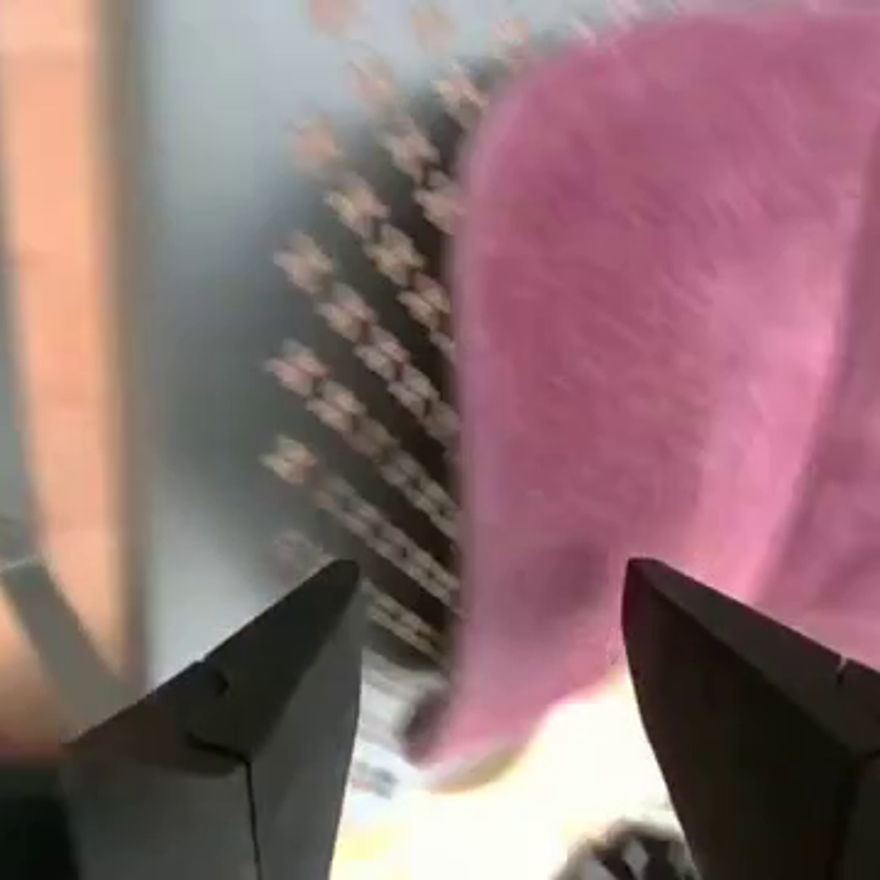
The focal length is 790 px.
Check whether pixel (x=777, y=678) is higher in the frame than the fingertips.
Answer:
No
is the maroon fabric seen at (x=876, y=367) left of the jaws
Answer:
No
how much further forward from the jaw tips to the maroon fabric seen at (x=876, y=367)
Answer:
3.8 cm
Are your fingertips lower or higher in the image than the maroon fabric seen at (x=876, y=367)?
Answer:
Lower
